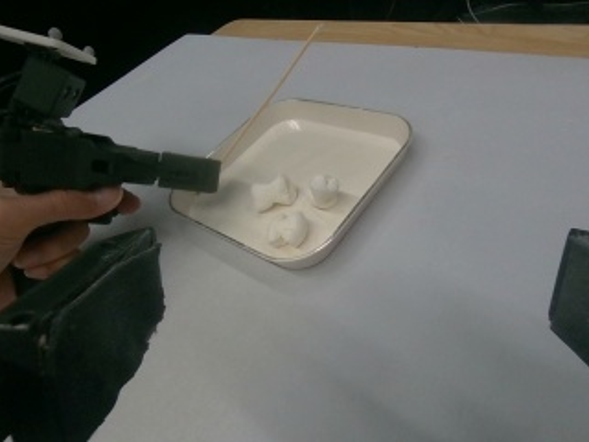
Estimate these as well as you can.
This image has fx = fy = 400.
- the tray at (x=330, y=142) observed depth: 0.33 m
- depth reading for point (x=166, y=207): 0.33 m
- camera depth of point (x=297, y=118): 0.36 m
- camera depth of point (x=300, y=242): 0.26 m
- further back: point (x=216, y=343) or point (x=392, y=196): point (x=392, y=196)
